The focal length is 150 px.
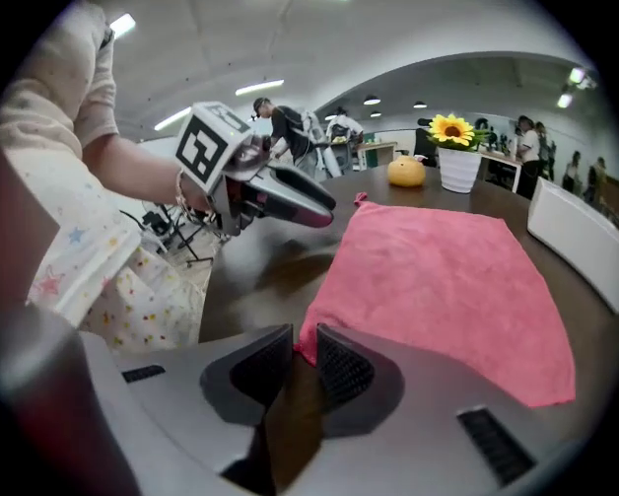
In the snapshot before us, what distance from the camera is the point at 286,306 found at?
138 mm

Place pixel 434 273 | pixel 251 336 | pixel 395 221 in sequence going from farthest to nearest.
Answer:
pixel 395 221
pixel 434 273
pixel 251 336

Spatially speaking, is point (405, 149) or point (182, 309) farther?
point (405, 149)

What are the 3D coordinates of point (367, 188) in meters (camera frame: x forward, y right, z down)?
(0.369, 0.153, -0.157)

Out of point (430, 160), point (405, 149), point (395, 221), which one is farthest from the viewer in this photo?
point (405, 149)

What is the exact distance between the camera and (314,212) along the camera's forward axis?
0.164m

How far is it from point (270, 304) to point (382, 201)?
0.929ft

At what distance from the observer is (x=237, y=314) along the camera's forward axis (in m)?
0.141

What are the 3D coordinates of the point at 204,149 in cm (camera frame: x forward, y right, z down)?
(10.6, -9.6, -9.2)

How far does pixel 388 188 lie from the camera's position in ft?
1.118

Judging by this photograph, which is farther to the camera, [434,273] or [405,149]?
[405,149]

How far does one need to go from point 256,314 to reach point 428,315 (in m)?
0.157

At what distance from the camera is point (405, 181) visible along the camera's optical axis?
1.033 ft

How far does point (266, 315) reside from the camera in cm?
13.4

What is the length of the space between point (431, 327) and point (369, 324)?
5.1 cm

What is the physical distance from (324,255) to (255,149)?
152mm

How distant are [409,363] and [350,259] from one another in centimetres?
12.8

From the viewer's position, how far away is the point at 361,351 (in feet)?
0.213

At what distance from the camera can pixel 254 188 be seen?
0.143 meters

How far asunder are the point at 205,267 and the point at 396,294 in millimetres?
2087

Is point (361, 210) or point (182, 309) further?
point (361, 210)

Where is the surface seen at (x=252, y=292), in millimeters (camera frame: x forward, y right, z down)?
(162, -66, 51)

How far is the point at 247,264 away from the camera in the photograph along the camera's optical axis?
210 mm
